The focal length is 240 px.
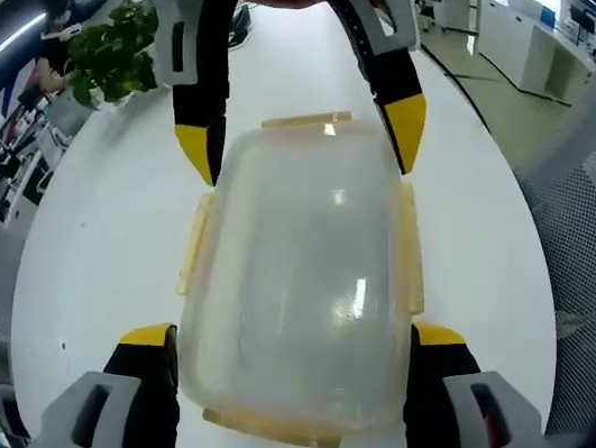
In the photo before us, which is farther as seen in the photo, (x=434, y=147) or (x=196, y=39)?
(x=434, y=147)

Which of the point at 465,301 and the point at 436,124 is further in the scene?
the point at 436,124

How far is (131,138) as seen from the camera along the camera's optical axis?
38.0cm

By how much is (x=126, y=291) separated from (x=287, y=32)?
61.9cm

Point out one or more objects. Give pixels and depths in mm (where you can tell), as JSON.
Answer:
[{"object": "clear plastic container", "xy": [298, 281]}, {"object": "yellow latches", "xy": [410, 253]}, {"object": "white desk", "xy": [107, 236], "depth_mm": 266}]

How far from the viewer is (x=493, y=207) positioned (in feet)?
0.53

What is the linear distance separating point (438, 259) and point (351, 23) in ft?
0.54

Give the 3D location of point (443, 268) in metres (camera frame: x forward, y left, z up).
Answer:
(0.154, -0.110, -0.035)

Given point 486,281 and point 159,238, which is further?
point 159,238

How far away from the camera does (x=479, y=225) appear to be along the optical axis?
0.523 feet

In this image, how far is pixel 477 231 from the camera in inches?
6.21

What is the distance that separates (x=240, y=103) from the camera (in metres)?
0.31

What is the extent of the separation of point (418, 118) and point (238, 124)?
0.821 ft

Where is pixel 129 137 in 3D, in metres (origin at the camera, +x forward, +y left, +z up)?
(0.387, 0.359, 0.179)

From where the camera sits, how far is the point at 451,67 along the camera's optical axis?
55.86 inches

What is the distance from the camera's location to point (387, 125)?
0.10m

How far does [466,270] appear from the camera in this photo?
14.8 cm

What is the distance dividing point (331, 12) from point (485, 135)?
600 millimetres
